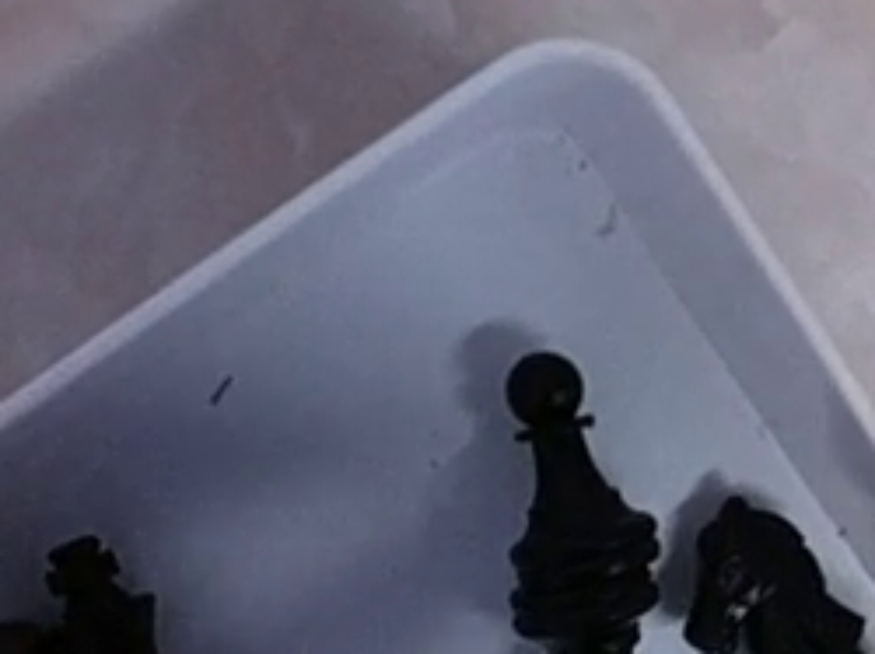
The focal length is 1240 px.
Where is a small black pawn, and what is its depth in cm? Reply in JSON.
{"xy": [589, 547], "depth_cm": 12.3}
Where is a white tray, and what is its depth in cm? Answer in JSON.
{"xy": [285, 442], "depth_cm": 13.1}
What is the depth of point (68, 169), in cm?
13.3
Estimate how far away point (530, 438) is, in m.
0.128
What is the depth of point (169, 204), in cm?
13.5
